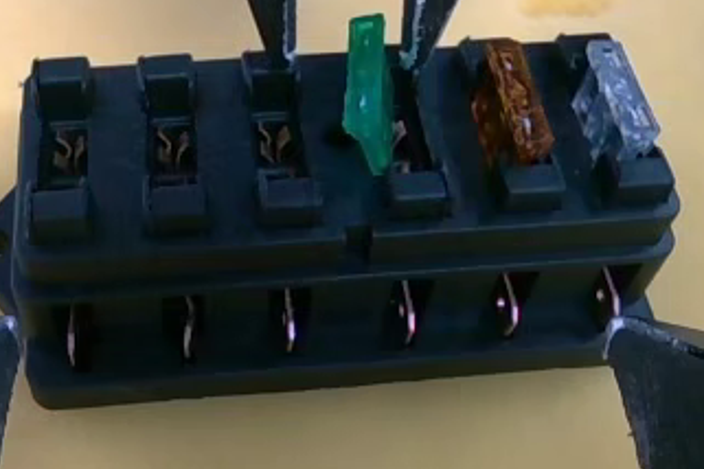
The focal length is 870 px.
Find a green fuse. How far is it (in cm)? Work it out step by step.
Location: (369, 97)
Edges: (368, 16), (368, 167)
Size in the image = 167 - 16 = 151 px
True size ~ 2.3 cm
Distance = focal length * true size / size in the image = 870 * 2.3 / 151 = 13.3 cm
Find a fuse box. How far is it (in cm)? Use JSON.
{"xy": [332, 229], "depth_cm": 12.6}
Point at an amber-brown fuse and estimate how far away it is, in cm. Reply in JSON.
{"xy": [505, 101], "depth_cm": 13.3}
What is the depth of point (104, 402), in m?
0.140
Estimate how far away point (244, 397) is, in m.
0.145
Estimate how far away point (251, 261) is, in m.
0.127
